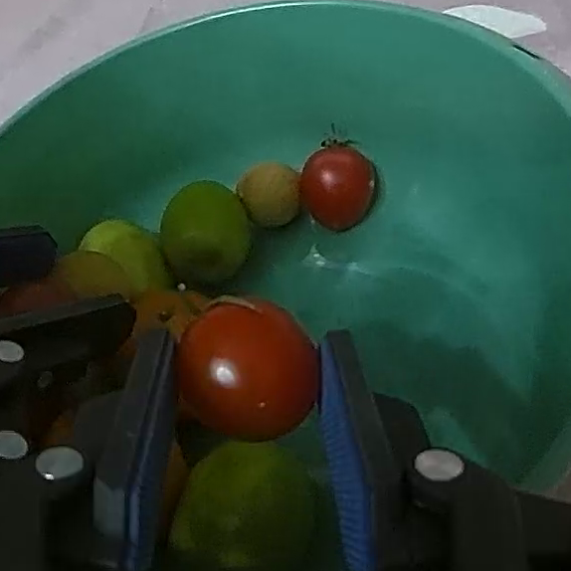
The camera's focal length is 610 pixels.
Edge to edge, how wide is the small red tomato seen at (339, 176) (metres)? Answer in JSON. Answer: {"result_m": 0.030}
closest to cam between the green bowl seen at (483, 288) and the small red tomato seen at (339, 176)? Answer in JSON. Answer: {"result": "green bowl"}
